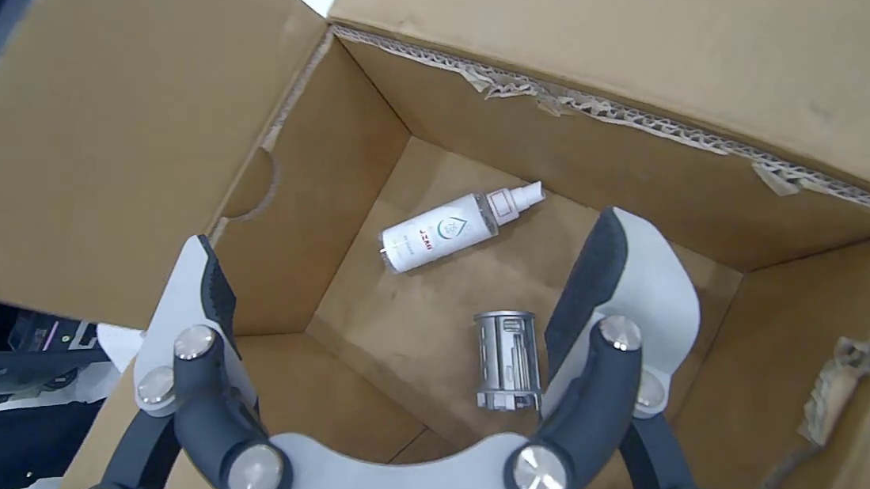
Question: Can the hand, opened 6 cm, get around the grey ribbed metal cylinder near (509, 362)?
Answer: Yes

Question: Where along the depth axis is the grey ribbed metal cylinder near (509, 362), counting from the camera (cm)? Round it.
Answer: 26 cm

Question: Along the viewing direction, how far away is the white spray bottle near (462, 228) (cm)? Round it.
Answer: 30 cm

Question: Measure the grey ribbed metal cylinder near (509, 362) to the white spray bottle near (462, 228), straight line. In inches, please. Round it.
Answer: 4 in

